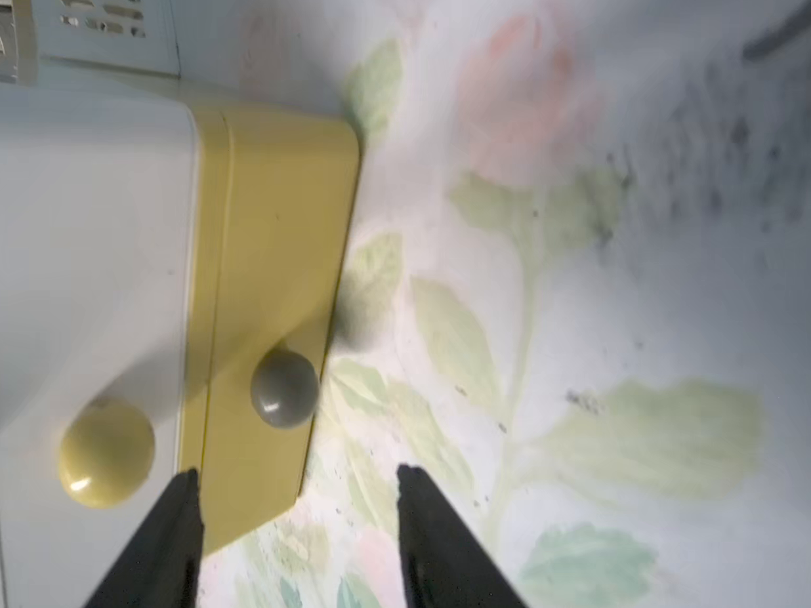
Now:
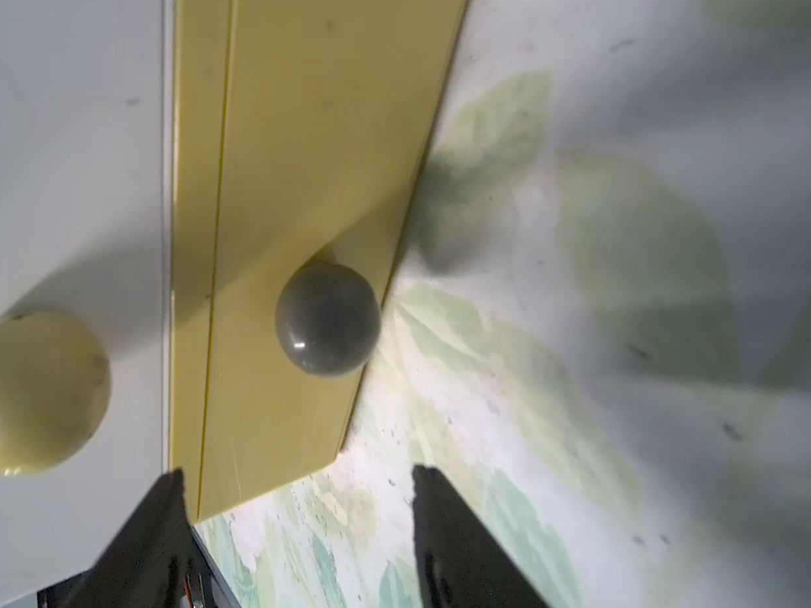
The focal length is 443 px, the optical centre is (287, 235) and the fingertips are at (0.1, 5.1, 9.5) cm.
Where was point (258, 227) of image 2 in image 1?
[237, 333]
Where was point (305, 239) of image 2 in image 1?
[267, 337]
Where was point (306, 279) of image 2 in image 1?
[268, 363]
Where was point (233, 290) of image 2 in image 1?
[222, 375]
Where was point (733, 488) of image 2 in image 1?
[508, 460]
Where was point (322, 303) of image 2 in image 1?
[280, 377]
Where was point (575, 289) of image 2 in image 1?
[427, 356]
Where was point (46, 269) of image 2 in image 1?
[114, 373]
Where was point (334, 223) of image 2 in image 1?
[285, 325]
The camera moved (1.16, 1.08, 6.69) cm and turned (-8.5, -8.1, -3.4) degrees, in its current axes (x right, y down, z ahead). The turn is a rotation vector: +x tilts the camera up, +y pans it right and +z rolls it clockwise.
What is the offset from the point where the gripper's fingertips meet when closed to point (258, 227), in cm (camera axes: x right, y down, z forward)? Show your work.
In image 1: (237, 333)
Lens distortion: small
With the camera's turn undone = (237, 333) rotated by (8.5, 8.1, 3.4) degrees = (297, 264)
Shift in x = 297 - 258 = 39 px
Pixels from centre = 297 - 287 = 10 px
Depth = (focal length × move right - pixels from centre × move ahead) / shift = (443 × 1.16 - 10 × 6.69) / 39 = (513.88 - 66.9) / 39 = 446.98 / 39 = 11.5 cm
Right of the camera = (x - centre x) × depth / focal length = (258 - 287) × 11.5 / 443 = -0.8 cm
Down from the camera = (y - centre y) × depth / focal length = (227 - 235) × 11.5 / 443 = -0.2 cm
From the fingertips = (right, down, depth) - fingertips = (-0.8, -0.2, 11.5) - (0.1, 5.1, 9.5) = (-0.9, -5.3, 2.0) cm
If I closed now, would that point be between the fingertips? no
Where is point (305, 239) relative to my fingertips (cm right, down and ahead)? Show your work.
In image 1: (267, 337)
Lens distortion: small, but non-square pixels can throw off triangulation
Depth by eye ≈ 12.0 cm
Right of the camera = (x - centre x) × depth / focal length = (305 - 287) × 12.0 / 443 = 0.5 cm
Down from the camera = (y - centre y) × depth / focal length = (239 - 235) × 12.0 / 443 = 0.1 cm
From the fingertips = (right, down, depth) - fingertips = (0.5, 0.1, 12.0) - (0.1, 5.1, 9.5) = (0.4, -5.0, 2.5) cm
If I closed now, would that point be between the fingertips? no
